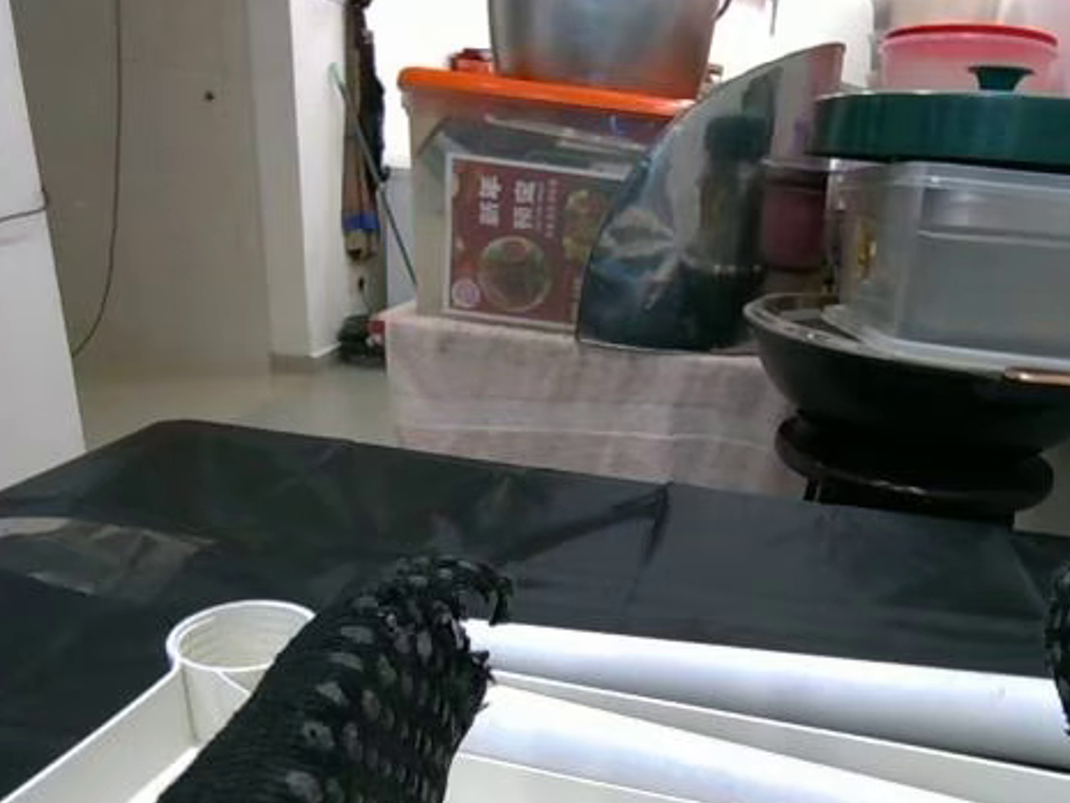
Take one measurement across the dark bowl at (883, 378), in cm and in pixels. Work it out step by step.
Actual size ≈ 28.5 cm
Endpoints: (758, 340), (1069, 435)
Size in the image = √((1069 - 758)² + (435 - 340)²) = 325 px
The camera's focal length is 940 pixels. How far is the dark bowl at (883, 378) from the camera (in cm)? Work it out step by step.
Depth = focal length · actual size / size in the image = 940 · 28.5 / 325 = 82.4 cm
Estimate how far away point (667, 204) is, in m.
1.060
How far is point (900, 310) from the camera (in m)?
0.765
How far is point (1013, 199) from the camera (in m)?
0.716
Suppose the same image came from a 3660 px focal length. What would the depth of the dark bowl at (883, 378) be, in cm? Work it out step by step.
Depth = focal length · actual size / size in the image = 3660 · 28.5 / 325 = 321.0 cm
